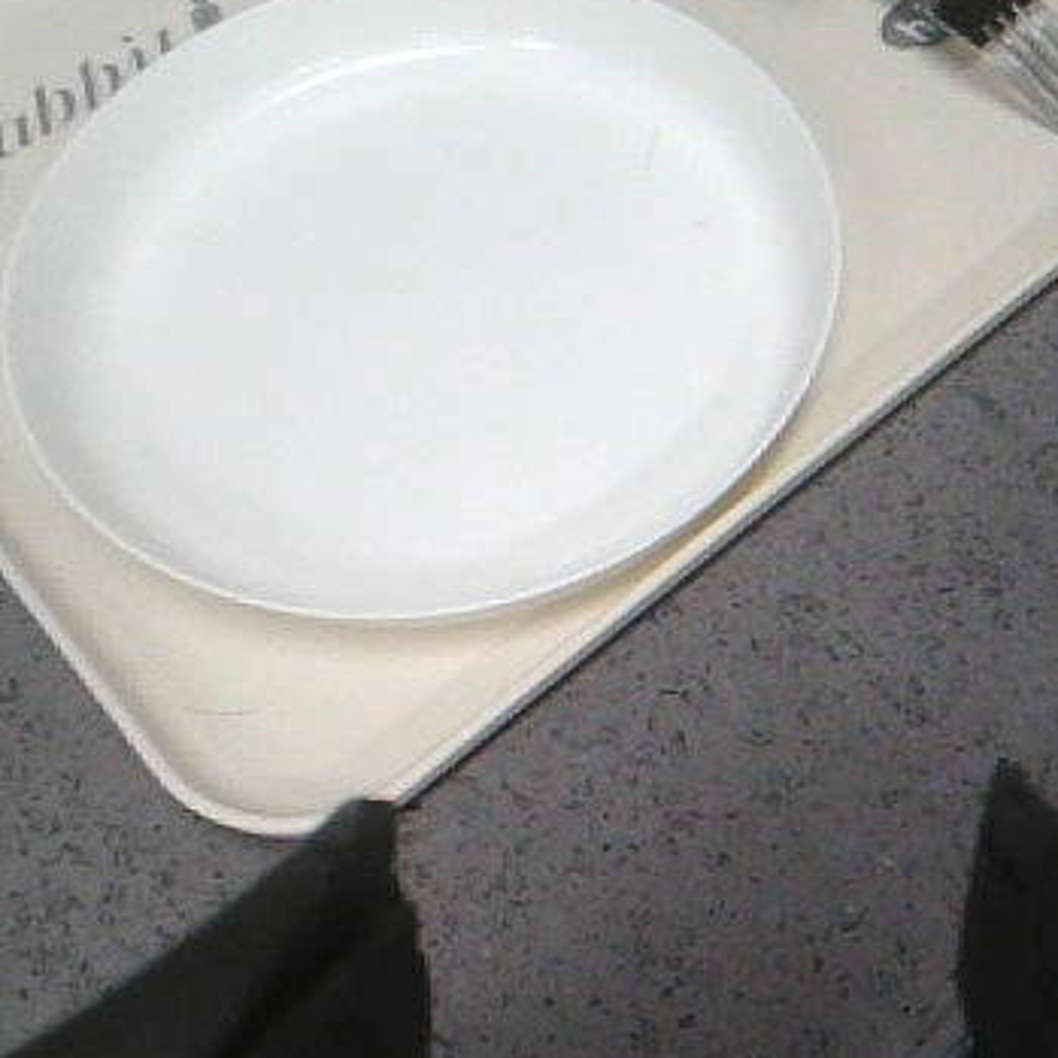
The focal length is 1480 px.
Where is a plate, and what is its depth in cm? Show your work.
Location: (422, 292)
Opposite edges: (4, 292), (835, 292)
Apparent span = 835 - 4 = 831 px
Actual span ~ 18.4 cm
Distance from the camera = focal length * actual span / apparent span = 1480 * 18.4 / 831 = 32.8 cm
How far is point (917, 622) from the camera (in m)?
0.305
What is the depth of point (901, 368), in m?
0.332
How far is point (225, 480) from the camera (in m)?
0.323
